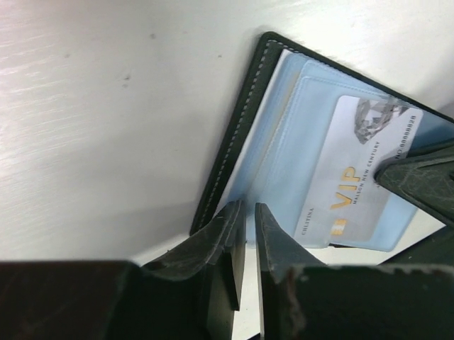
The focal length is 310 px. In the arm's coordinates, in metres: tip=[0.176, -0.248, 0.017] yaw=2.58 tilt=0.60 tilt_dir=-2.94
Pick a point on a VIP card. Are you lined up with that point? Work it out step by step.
VIP card: at (358, 170)
Where the gripper would land if lowered vertically: (248, 206)
Offset right in the picture: about 0.063 m
Offset up in the picture: about 0.008 m
Picture right, in the arm's axes = (cos(yaw), sin(yaw)) = (cos(2.58), sin(2.58)) = (-0.846, 0.533)
Picture up, in the arm's axes = (-sin(yaw), cos(yaw)) = (-0.533, -0.846)
Move = offset right * picture right + offset up * picture up = 0.063 * (-0.846, 0.533) + 0.008 * (-0.533, -0.846) = (-0.058, 0.027) m
New position = tip + move = (0.176, -0.248) + (-0.058, 0.027) = (0.118, -0.221) m
Distance to move = sqrt((-0.058)^2 + 0.027^2) = 0.064 m
Lined up (within 0.02 m)? 0.064 >= 0.02, so no
